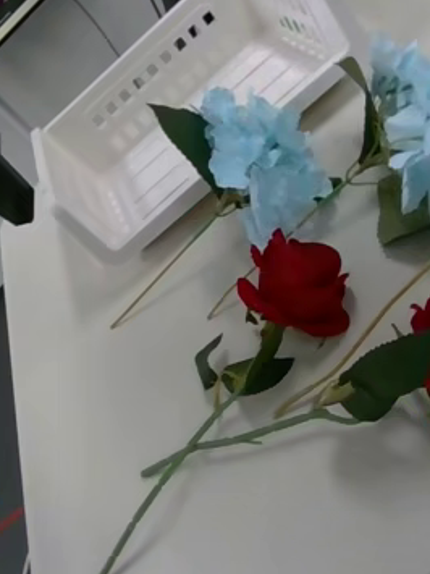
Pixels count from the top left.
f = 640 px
<question>Work out how far the spot at pixel (84, 422) is from the camera's viewpoint.
(a) 0.600 m
(b) 1.211 m
(c) 0.297 m</question>
<answer>(a) 0.600 m</answer>
<question>depth of the spot at pixel (10, 83)
(a) 2.190 m
(b) 4.503 m</question>
<answer>(a) 2.190 m</answer>
<question>Camera distance of the spot at pixel (345, 118)?
(a) 0.409 m
(b) 0.643 m</question>
<answer>(b) 0.643 m</answer>
<question>What's the 3D distance the spot at pixel (191, 445) to the spot at pixel (10, 83)?
(a) 2.020 m
(b) 2.850 m</question>
<answer>(a) 2.020 m</answer>
<question>Does the spot at pixel (236, 244) sit beyond the 1 m mark from the camera?
(a) Yes
(b) No</question>
<answer>(b) No</answer>
